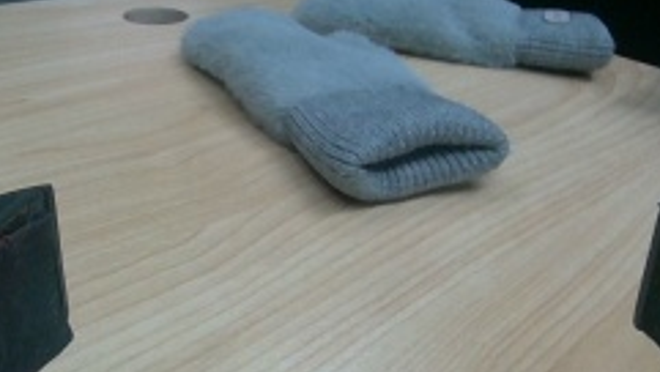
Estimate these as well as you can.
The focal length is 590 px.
Would you say the spot at (228, 354) sits under 40 cm away from the camera? Answer: Yep.
Let me know the depth of the spot at (521, 102). (Unit: cm) Roughly is fine. Answer in a sentence. Answer: The camera is 37 cm from the spot at (521, 102).
Nearer to camera: the spot at (308, 127), or the spot at (121, 337)? Tell me briefly. Answer: The spot at (121, 337), it seems.
What depth does the camera see the spot at (587, 20) at? (Unit: cm) Roughly is fine. Answer in a sentence. Answer: The camera is 41 cm from the spot at (587, 20).
Ranking the spot at (384, 4) and the spot at (184, 173) by distance from the camera, which comes out farther? Answer in a sentence. Answer: It's the spot at (384, 4).
Estimate the true distance between the spot at (587, 20) and the spot at (228, 354). (Unit: cm) Roughly is fine. Tell me briefly. Answer: ~36 cm
Let me check the distance from the spot at (521, 102) to the spot at (308, 127). (Unit: cm) Roughly is fine. Tell me briefly. Answer: Around 17 cm.
